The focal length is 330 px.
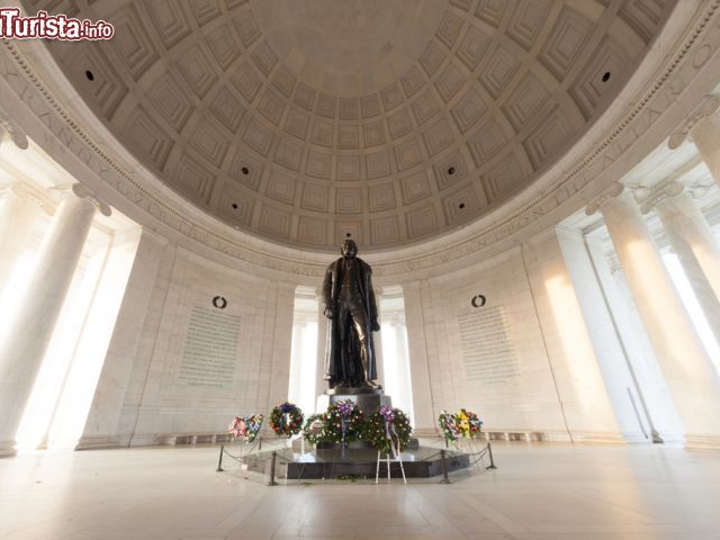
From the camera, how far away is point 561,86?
1433 cm

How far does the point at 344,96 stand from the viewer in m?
20.4

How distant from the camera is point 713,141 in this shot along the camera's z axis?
887 centimetres

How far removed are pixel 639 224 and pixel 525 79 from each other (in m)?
8.73

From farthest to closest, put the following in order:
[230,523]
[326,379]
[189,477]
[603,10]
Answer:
1. [603,10]
2. [326,379]
3. [189,477]
4. [230,523]

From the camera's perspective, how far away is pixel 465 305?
17110 millimetres

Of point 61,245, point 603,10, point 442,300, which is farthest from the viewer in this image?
point 442,300

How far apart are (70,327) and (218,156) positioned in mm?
10648

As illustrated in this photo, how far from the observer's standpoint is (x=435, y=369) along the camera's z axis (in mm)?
16714

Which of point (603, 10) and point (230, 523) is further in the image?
point (603, 10)

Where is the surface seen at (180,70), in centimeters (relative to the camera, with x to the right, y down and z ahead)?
(-847, -939, 1515)

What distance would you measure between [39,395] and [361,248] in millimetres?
15944

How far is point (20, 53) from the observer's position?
881 centimetres

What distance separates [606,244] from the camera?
15387mm

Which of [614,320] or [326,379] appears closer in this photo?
[326,379]

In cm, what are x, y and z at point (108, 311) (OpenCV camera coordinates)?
(-937, 152, 1189)

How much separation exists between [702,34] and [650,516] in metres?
12.4

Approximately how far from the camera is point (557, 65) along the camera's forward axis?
14441 millimetres

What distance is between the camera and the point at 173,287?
1411 centimetres

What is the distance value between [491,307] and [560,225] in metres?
4.68

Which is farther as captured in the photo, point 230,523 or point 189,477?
point 189,477

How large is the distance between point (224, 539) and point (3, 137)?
12.0 meters

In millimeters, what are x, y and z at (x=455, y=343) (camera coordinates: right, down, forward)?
(4763, 3716, 16730)
